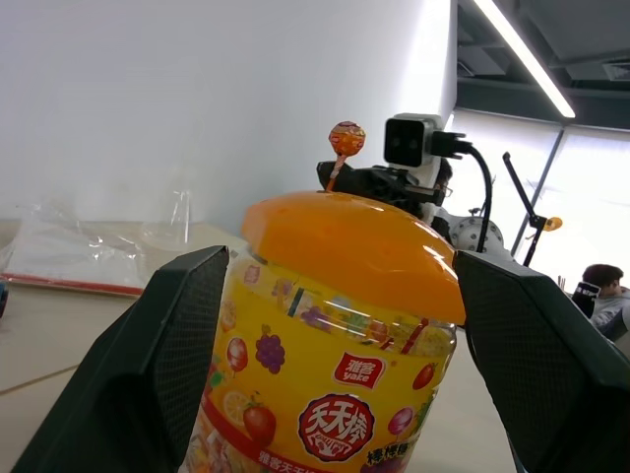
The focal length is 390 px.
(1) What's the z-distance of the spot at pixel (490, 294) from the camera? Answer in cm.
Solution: 8.4 cm from the camera.
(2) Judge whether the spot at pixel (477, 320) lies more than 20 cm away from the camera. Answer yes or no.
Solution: no
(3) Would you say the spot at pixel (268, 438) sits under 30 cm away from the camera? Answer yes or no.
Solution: yes
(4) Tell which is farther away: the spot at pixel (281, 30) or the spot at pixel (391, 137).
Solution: The spot at pixel (281, 30) is farther.
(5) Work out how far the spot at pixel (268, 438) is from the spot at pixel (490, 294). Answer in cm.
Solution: 12.6 cm or so.
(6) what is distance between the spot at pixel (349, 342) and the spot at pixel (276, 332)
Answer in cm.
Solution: About 3.2 cm, straight-line.
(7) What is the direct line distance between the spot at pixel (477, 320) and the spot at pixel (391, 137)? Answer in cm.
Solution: Around 29.3 cm.
